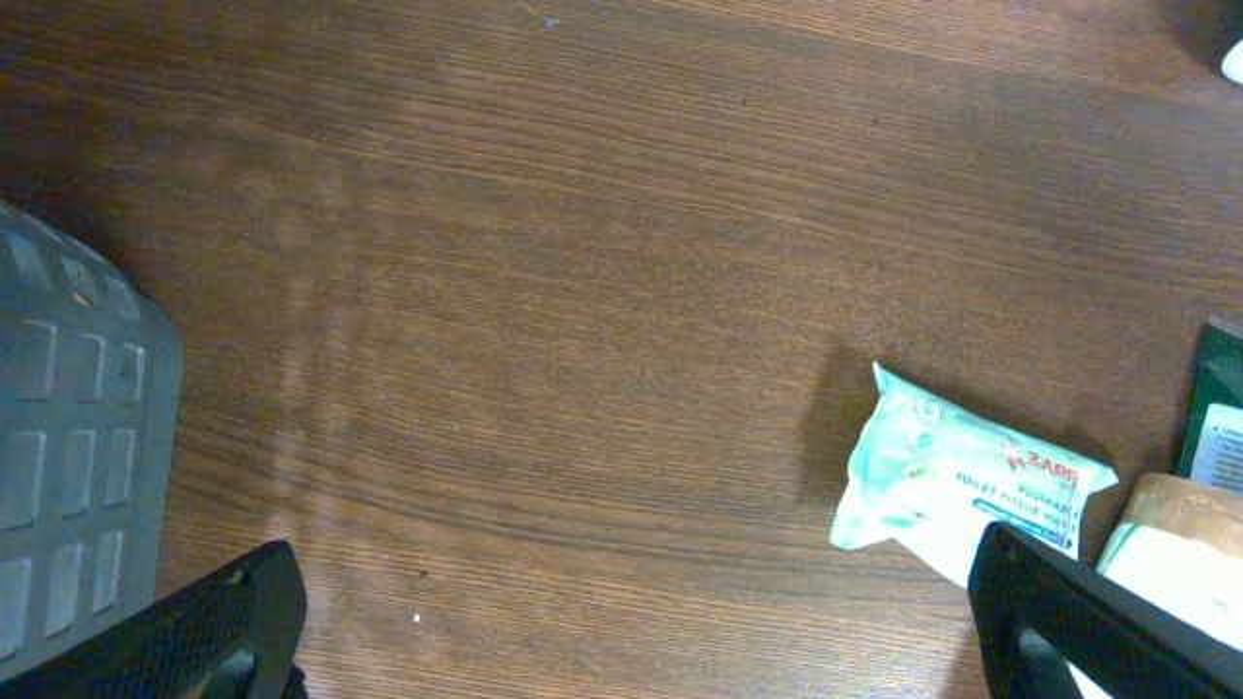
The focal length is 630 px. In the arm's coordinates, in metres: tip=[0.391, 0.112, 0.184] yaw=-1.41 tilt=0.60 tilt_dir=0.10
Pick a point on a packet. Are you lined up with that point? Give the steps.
Packet: pixel (952, 474)
Spot straight below the gripper: (602, 486)
Gap right in the image ≈ 0.148 m
Gap up in the image ≈ 0.007 m
Image right, in the arm's axes = (cos(yaw), sin(yaw)) = (cos(-1.41), sin(-1.41)) = (0.160, -0.987)
Image up, in the arm's axes = (-sin(yaw), cos(yaw)) = (0.987, 0.160)
Move = gap right × image right + gap up × image up = 0.148 × (0.160, -0.987) + 0.007 × (0.987, 0.160) = (0.031, -0.145) m
Target = tip + move = (0.391, 0.112) + (0.031, -0.145) = (0.422, -0.033) m
Length of the move = √(0.031² + (-0.145)²) = 0.148 m
Lined up (within 0.02 m)? 0.148 ≥ 0.02, so no
